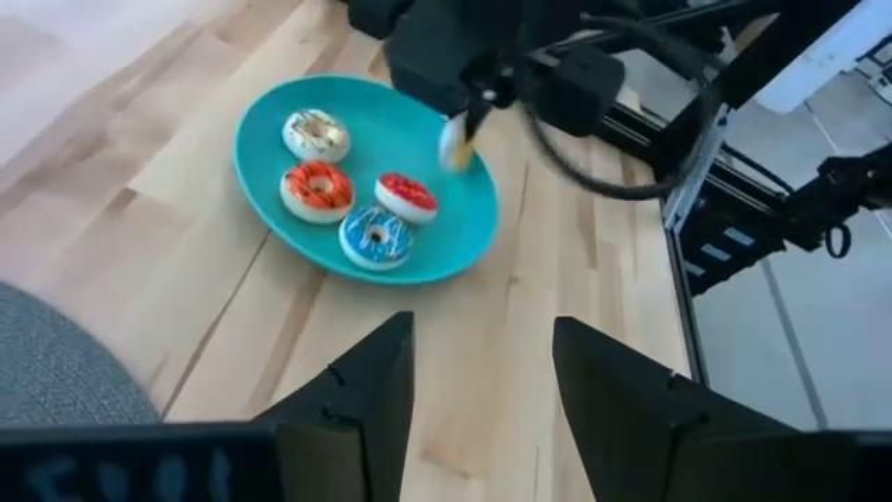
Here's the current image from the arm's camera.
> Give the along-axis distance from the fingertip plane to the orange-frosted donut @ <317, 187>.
20.9 centimeters.
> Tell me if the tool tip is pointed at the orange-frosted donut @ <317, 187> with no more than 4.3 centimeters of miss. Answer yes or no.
No.
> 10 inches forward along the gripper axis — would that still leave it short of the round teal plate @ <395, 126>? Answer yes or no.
Yes.
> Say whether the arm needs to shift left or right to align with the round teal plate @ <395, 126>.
Left.
